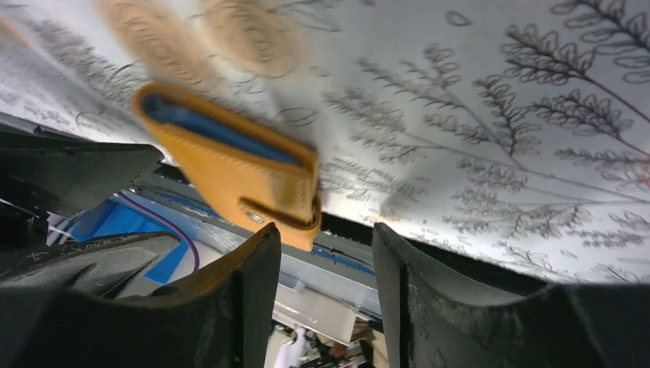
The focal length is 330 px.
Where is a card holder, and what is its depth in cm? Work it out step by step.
Position in the image: (249, 169)
Edge pixels: (147, 127), (319, 208)
Apparent size = √((319 - 147)² + (208 - 127)²) = 190 px
Actual size ≈ 7.8 cm
Depth = focal length × actual size / apparent size = 330 × 7.8 / 190 = 13.5 cm
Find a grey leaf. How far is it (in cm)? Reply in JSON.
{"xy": [457, 19], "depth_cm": 5.9}
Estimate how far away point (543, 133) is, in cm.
7.3
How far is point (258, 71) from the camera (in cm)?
9.8
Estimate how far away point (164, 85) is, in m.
0.128
